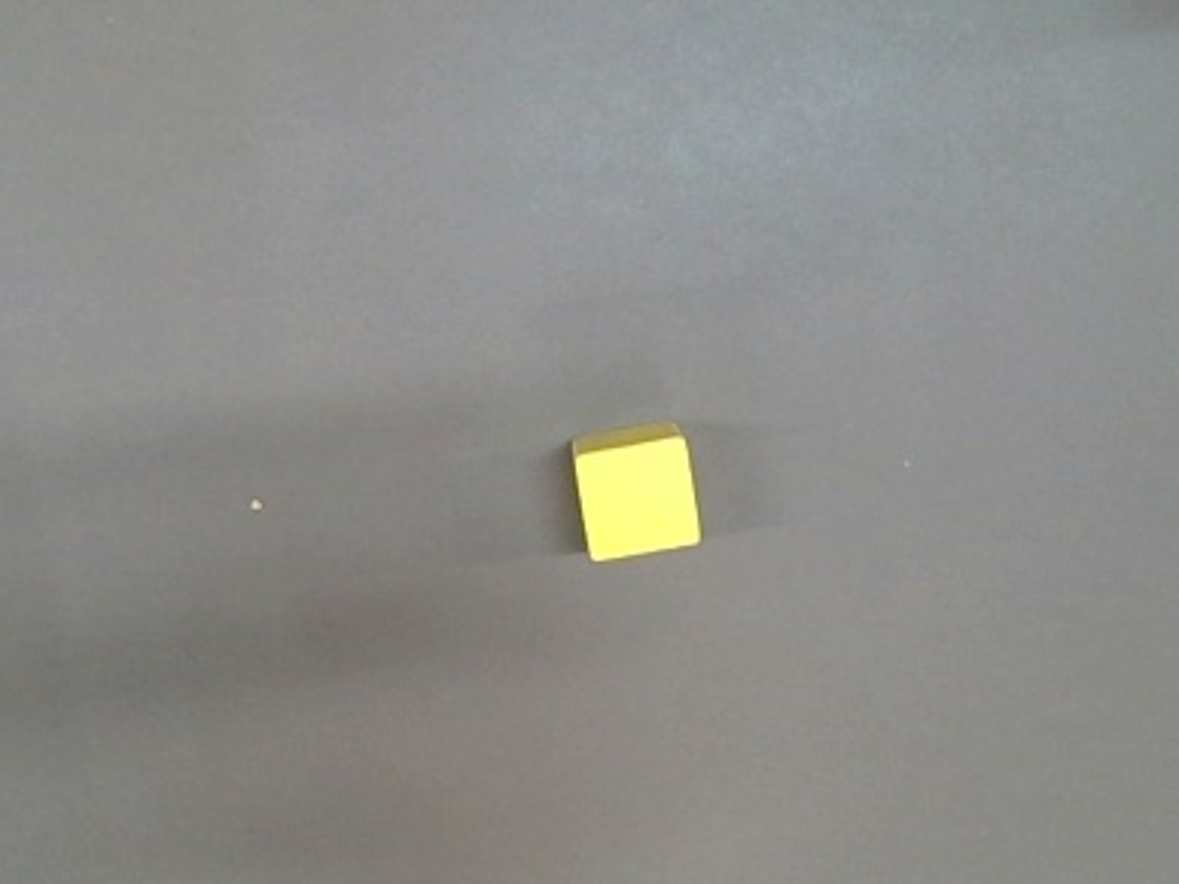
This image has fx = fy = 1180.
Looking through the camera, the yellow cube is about 541 millimetres away.
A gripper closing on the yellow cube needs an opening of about 54 millimetres.
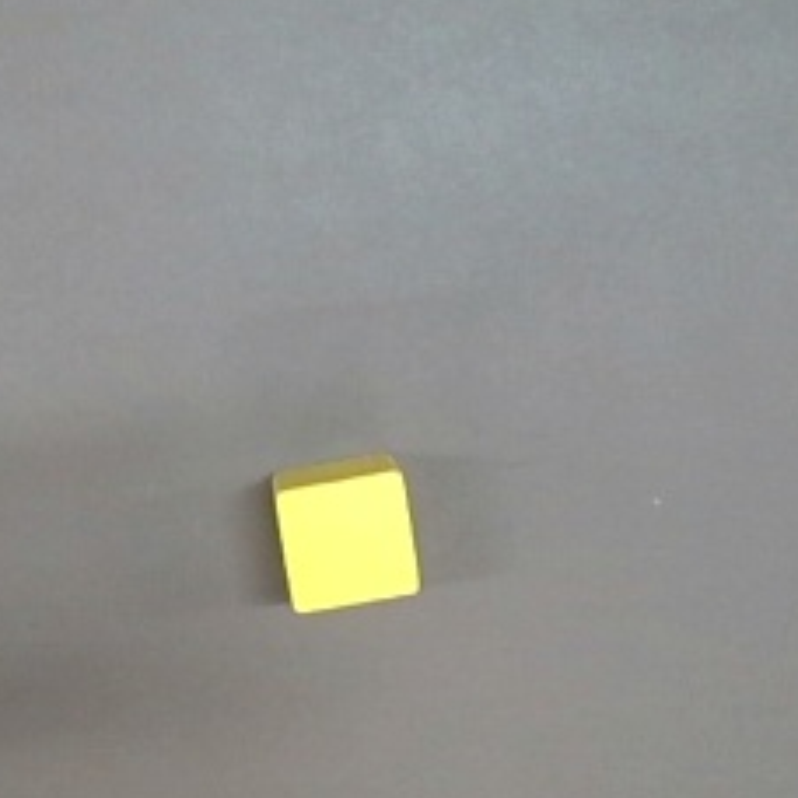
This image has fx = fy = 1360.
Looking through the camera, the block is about 541 millimetres away.
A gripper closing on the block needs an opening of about 54 millimetres.
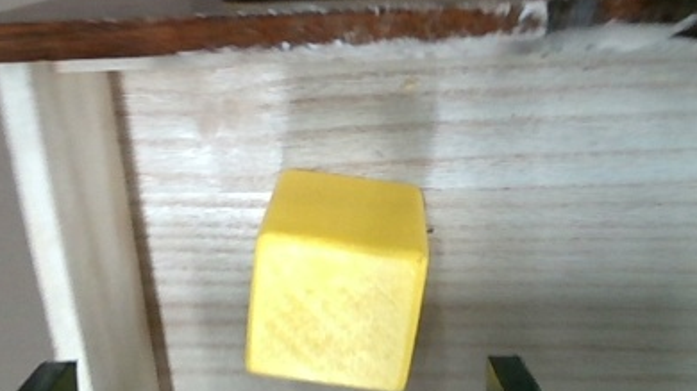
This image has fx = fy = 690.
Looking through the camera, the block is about 208 millimetres away.
